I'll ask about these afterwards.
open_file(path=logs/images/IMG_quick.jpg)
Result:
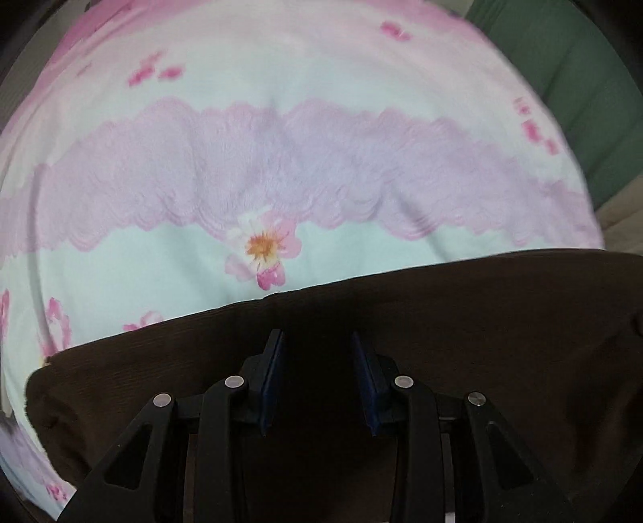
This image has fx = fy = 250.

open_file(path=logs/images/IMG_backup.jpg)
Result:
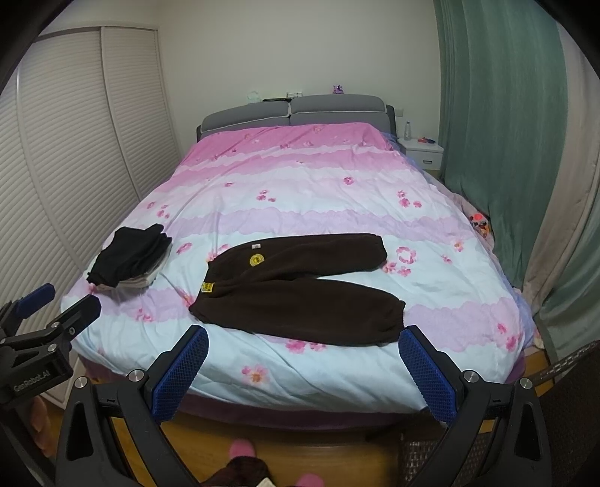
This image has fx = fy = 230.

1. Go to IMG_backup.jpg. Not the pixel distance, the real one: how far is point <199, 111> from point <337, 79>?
About 146.6 cm.
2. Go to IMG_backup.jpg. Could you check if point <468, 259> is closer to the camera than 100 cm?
Yes.
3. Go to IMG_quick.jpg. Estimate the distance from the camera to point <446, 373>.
About 15.3 cm.
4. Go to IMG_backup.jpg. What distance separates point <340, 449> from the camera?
About 68.2 cm.
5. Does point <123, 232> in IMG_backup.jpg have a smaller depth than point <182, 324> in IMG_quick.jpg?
No.
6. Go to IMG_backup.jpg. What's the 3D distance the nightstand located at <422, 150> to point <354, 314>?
About 197.2 cm.
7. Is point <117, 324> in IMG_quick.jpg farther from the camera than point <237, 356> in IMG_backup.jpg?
No.
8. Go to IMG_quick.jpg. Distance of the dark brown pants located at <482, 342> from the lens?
About 16.6 cm.
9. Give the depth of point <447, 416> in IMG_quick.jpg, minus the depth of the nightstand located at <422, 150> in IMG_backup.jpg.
-172.5 cm.
